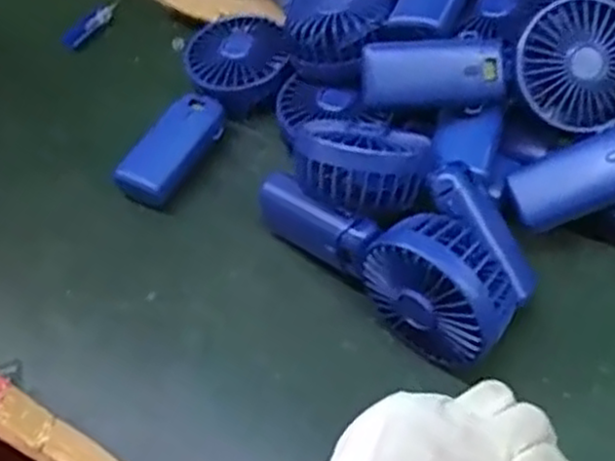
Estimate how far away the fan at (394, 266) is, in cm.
44.9
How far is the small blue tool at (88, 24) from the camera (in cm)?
68.6
